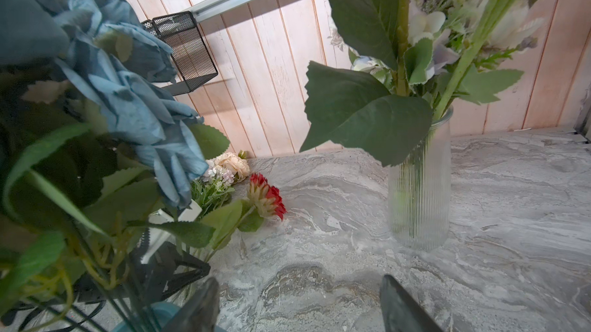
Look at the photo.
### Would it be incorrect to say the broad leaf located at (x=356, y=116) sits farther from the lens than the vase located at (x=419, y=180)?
yes

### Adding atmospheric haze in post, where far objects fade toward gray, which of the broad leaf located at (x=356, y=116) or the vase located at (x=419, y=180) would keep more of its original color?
the broad leaf

